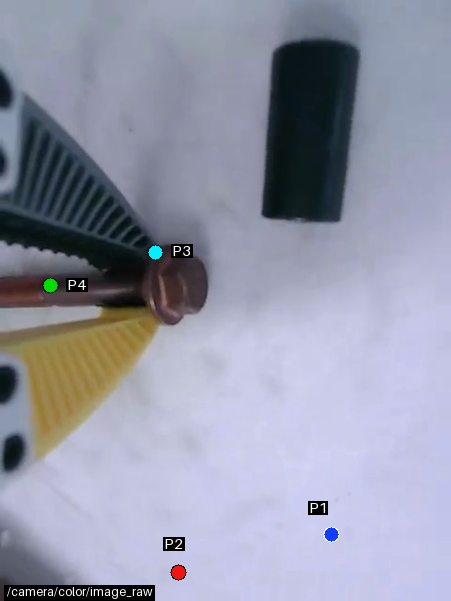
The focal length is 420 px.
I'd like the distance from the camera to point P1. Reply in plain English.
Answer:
It's 5.9 in away.
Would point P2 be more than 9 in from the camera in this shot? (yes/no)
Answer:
no
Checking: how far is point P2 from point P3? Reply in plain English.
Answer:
approx 5.1 in
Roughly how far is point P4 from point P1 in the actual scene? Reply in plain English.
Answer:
It comes to 5.0 in.
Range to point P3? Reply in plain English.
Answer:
Looks like 4.6 in.
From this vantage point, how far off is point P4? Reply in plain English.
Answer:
About 5.1 in.
